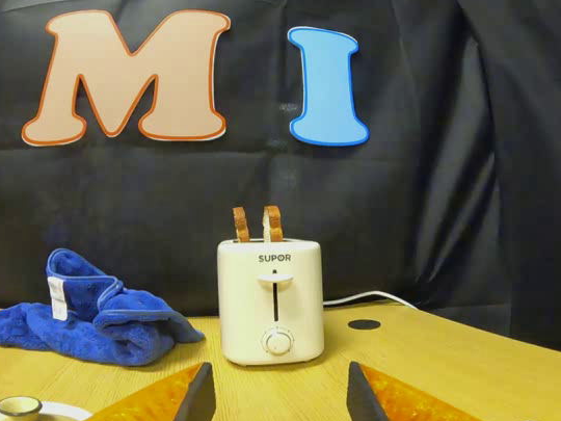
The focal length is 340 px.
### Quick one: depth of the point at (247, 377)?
33.6 cm.

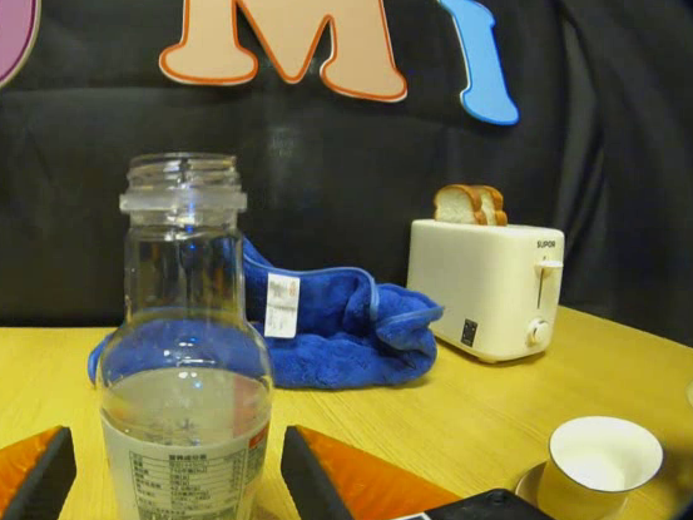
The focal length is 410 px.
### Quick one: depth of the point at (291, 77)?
43.7 cm.

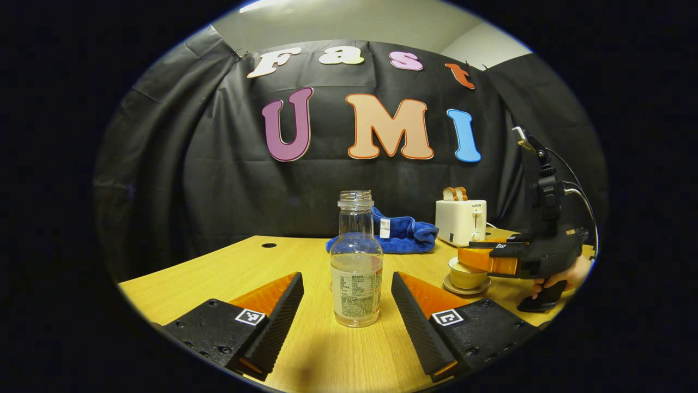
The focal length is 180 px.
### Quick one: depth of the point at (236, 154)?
60.6 cm.

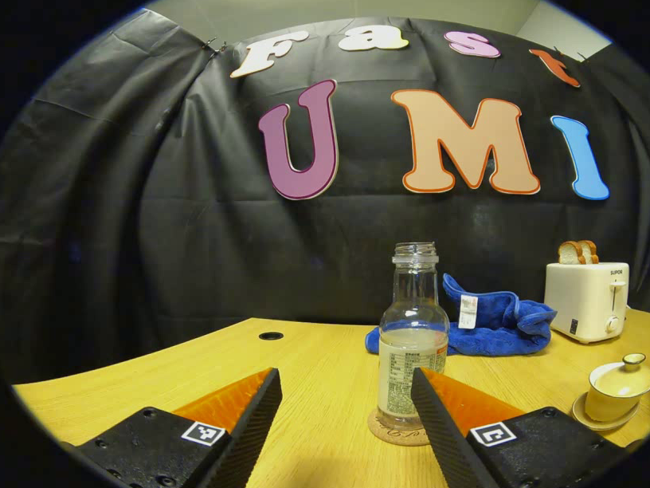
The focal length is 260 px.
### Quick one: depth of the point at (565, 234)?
39.6 cm.

